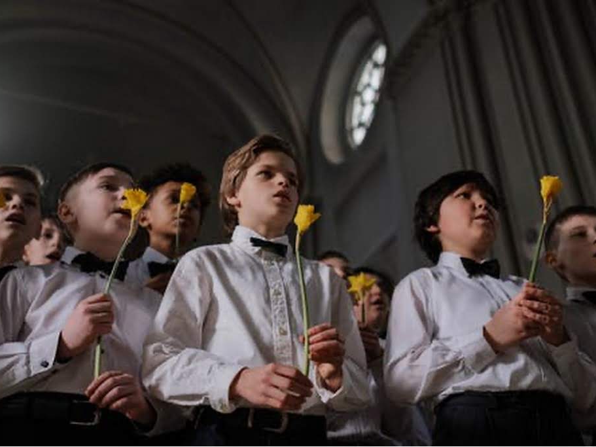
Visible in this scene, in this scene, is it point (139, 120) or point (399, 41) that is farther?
point (139, 120)

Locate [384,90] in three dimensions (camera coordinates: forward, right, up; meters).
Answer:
(7.15, 0.86, 1.33)

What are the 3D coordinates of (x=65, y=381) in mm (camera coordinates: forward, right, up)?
(1986, -642, -438)

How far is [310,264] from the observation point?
224 centimetres

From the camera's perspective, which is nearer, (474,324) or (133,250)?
(474,324)

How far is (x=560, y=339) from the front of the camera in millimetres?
2188

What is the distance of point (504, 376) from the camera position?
2.09 metres

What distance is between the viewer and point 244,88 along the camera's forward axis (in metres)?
9.79

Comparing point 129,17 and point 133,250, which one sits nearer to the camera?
point 133,250

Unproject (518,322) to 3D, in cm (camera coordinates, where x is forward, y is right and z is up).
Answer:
(204, 63, -28)

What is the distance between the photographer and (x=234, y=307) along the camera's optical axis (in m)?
2.01

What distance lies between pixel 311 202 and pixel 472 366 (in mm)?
7330

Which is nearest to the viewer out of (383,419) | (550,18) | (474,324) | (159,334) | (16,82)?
(159,334)

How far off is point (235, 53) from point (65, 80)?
2.46m

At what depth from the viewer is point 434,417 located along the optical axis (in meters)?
2.30

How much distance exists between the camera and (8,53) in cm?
932

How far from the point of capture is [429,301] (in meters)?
2.37

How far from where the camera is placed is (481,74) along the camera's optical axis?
18.2ft

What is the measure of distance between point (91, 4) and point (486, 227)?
789 cm

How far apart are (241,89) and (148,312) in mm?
7766

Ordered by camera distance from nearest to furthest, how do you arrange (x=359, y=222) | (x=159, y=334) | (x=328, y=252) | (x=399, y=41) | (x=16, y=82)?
(x=159, y=334) < (x=328, y=252) < (x=399, y=41) < (x=359, y=222) < (x=16, y=82)

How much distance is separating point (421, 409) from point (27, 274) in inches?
70.2

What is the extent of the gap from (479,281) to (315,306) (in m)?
0.69
